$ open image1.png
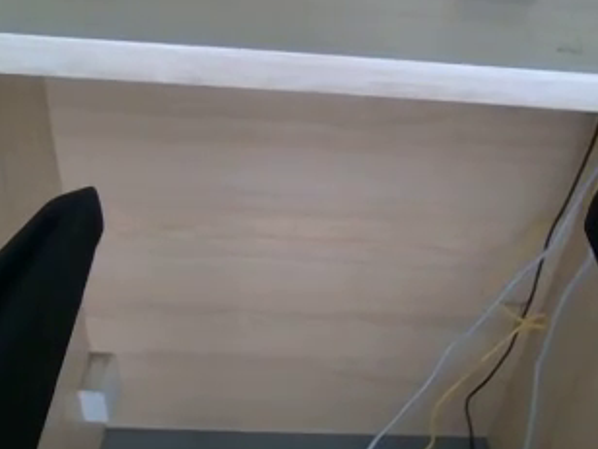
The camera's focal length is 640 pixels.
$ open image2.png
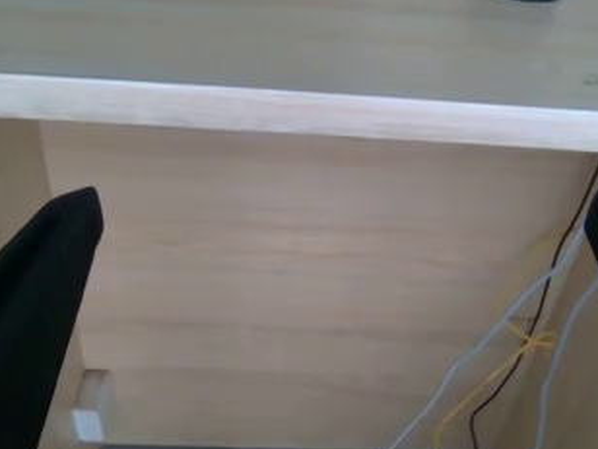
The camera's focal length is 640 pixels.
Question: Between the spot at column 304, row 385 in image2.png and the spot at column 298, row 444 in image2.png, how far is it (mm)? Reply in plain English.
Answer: ~172 millimetres

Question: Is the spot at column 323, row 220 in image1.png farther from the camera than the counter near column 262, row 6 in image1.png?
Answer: Yes

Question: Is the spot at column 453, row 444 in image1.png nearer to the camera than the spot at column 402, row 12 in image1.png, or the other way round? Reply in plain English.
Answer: The spot at column 402, row 12 in image1.png is nearer.

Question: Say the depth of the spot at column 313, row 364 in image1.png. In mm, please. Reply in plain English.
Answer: Roughly 1068 millimetres from the viewpoint.

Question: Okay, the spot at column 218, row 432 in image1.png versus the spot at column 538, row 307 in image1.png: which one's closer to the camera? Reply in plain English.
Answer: It's the spot at column 538, row 307 in image1.png.

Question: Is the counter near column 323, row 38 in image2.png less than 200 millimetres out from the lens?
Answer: No

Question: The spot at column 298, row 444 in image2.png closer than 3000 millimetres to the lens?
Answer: Yes

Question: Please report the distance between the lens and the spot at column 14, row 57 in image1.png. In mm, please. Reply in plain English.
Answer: Looks like 233 millimetres.

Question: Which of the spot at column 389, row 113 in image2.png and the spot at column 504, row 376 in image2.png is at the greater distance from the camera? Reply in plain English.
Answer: It would be the spot at column 504, row 376 in image2.png.

